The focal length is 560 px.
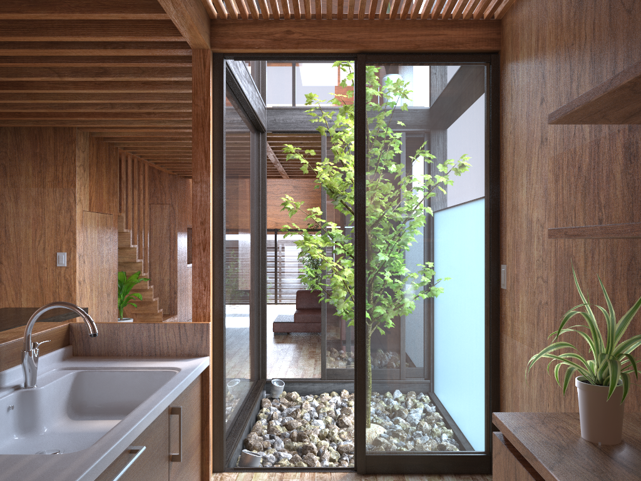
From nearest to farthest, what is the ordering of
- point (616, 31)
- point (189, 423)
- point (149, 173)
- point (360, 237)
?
point (616, 31) < point (189, 423) < point (360, 237) < point (149, 173)

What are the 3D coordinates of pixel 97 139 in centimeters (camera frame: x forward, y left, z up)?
(551, 230, 104)

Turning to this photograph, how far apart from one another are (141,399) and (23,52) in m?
2.15

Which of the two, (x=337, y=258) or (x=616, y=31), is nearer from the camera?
(x=616, y=31)

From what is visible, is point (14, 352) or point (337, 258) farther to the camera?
point (337, 258)

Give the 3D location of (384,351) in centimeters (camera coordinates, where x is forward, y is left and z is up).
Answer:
(301, -30, -59)

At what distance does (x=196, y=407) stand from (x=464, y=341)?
5.03ft

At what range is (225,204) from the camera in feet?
10.1

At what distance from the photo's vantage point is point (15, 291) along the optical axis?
199 inches

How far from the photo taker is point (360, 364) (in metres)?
2.99

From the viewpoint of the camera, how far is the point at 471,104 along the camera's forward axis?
3.01 metres

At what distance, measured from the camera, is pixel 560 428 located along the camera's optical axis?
56.9 inches

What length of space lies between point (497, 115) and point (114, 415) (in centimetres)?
235

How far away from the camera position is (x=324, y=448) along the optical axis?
3.76m

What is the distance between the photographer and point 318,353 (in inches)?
249

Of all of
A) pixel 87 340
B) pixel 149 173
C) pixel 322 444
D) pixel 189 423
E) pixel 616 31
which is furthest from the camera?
pixel 149 173

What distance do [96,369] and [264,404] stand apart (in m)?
2.79

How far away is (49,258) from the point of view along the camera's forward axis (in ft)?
16.6

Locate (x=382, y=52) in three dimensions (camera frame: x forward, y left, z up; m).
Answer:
(3.02, -0.29, 1.04)

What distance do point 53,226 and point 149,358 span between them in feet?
11.4

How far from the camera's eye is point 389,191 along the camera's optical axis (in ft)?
9.88

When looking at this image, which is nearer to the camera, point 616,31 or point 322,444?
point 616,31

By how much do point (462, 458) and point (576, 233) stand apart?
2.00 metres
